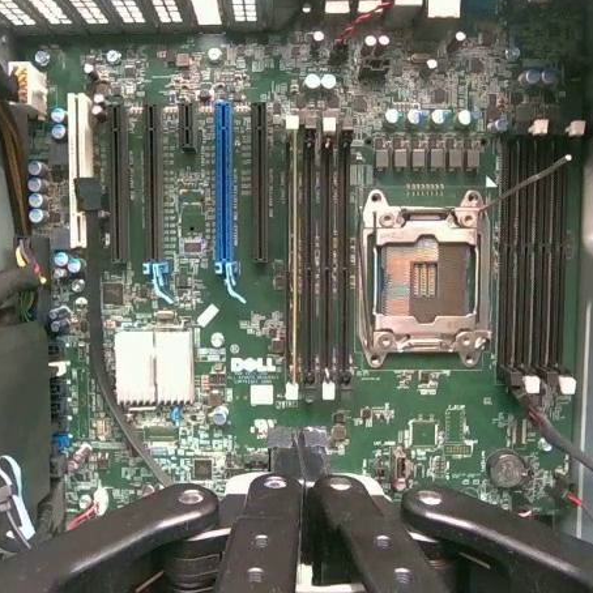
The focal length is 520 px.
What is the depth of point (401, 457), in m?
0.308
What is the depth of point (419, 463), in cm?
31.1
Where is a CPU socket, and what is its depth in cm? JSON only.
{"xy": [422, 256], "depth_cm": 30.1}
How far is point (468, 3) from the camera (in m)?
0.290
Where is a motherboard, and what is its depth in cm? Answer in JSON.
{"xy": [318, 272], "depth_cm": 30.3}
